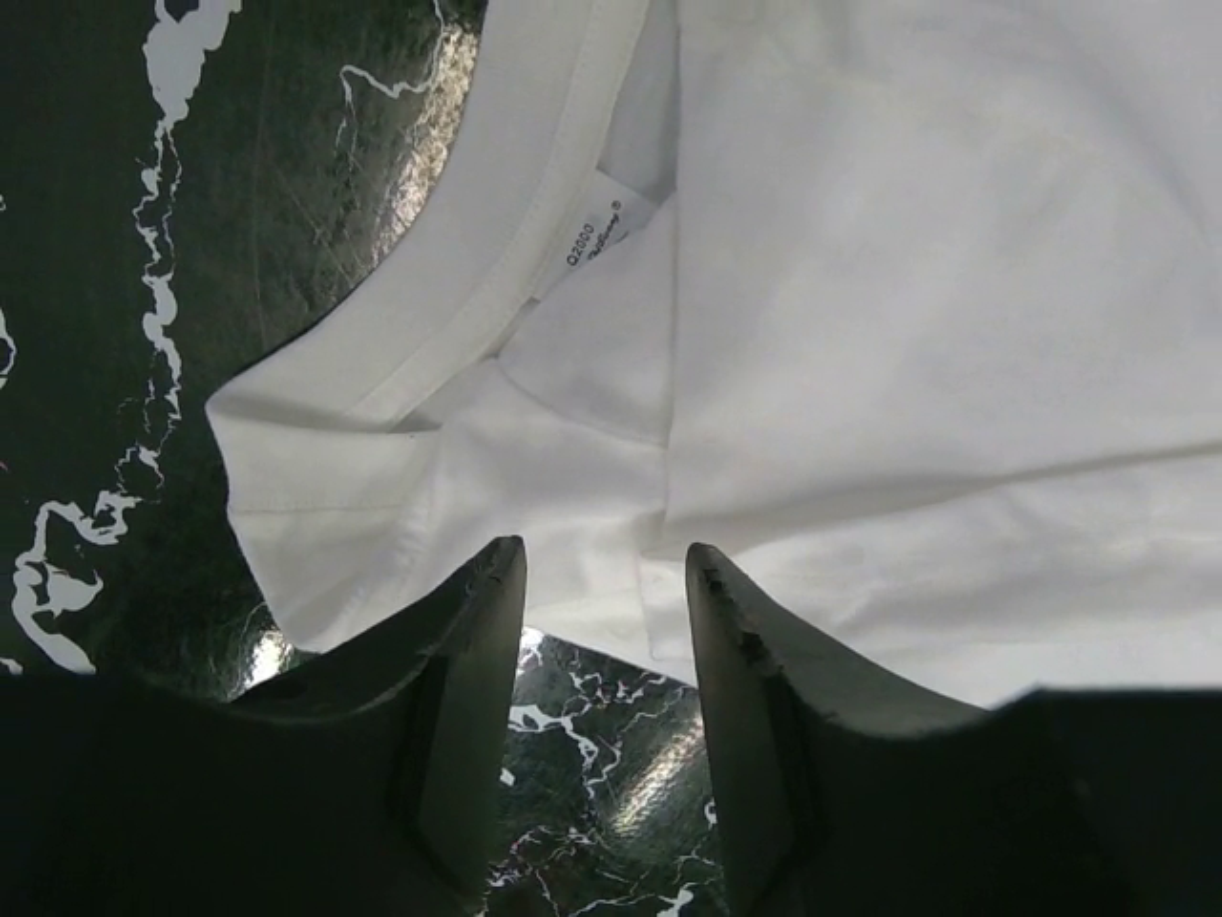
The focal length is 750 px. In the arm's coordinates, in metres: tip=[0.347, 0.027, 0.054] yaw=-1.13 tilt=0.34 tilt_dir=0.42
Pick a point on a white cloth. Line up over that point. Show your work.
White cloth: pixel (898, 362)
Where the gripper would land: (604, 485)
Offset right in the picture ≈ 0.067 m
Offset up in the picture ≈ 0.027 m
Picture right, in the arm's axes = (cos(yaw), sin(yaw)) = (cos(-1.13), sin(-1.13)) = (0.427, -0.904)
Picture up, in the arm's axes = (-sin(yaw), cos(yaw)) = (0.904, 0.427)
Move = offset right * picture right + offset up * picture up = 0.067 * (0.427, -0.904) + 0.027 * (0.904, 0.427) = (0.053, -0.049) m
New position = tip + move = (0.347, 0.027) + (0.053, -0.049) = (0.400, -0.022) m
Distance to move = sqrt(0.053^2 + (-0.049)^2) = 0.072 m
Lined up before moving (within 0.02 m)? 0.072 >= 0.02, so no
